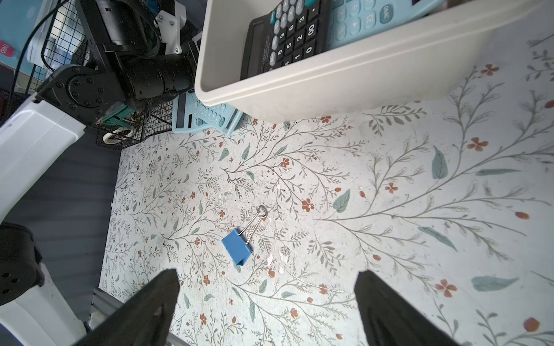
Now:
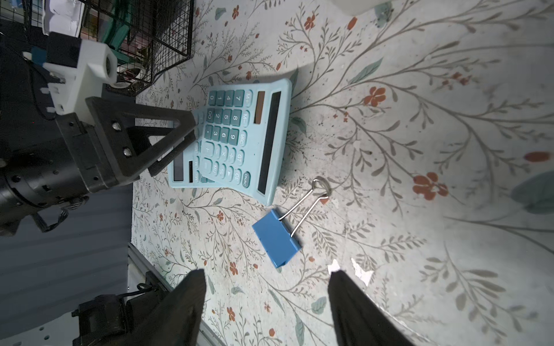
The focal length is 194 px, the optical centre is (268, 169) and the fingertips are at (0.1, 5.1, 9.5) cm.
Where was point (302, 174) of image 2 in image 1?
[252, 205]
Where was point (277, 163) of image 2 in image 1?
[238, 198]
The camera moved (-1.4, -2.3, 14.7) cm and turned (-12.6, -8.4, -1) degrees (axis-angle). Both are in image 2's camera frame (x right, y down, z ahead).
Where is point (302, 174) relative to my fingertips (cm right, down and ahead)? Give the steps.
Match in image 1: (252, 205)
Lens distortion: small
Corrected for the turn = (252, 205) rotated by (12.6, 8.4, 1) degrees = (280, 162)
Shift in x = 280 − 302 = -22 px
Pixels from centre = 280 − 268 = 12 px
Depth = (focal length × move right − pixels from centre × move ahead) ÷ shift = (194 × (-1.4) − 12 × 14.7) ÷ (-22) = (-271.6 − 176.4) ÷ (-22) = -448 ÷ (-22) = 20.4 cm
Right of the camera = (x − centre x) × depth ÷ focal length = (302 − 268) × 20.4 ÷ 194 = 3.6 cm
Down from the camera = (y − centre y) × depth ÷ focal length = (174 − 169) × 20.4 ÷ 194 = 0.5 cm
Offset = (right, down, depth) − fingertips = (3.6, 0.5, 20.4) − (0.1, 5.1, 9.5) = (3.5, -4.6, 10.9) cm
Would closing now pinch that exact spot? no
